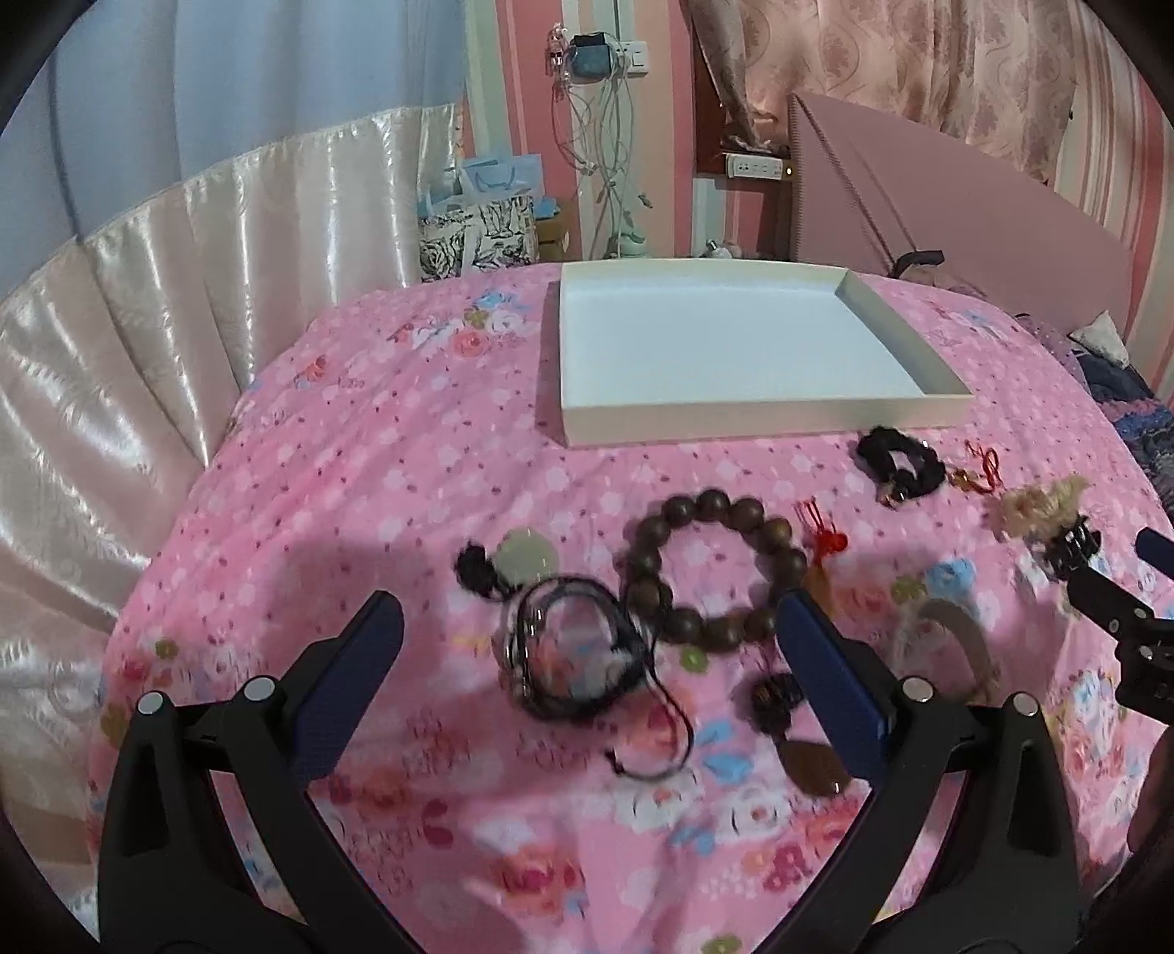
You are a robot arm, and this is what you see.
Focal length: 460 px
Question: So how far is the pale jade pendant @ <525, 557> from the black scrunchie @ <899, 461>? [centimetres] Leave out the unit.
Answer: 25.8

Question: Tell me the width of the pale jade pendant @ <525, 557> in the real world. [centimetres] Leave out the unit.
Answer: 3.3

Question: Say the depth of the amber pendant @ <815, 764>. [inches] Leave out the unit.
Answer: 5.7

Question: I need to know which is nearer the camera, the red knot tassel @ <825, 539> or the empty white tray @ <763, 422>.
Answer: red knot tassel

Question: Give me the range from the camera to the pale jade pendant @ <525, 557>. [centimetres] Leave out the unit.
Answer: 23.0

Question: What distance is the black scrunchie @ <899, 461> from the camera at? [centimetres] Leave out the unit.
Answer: 26.4

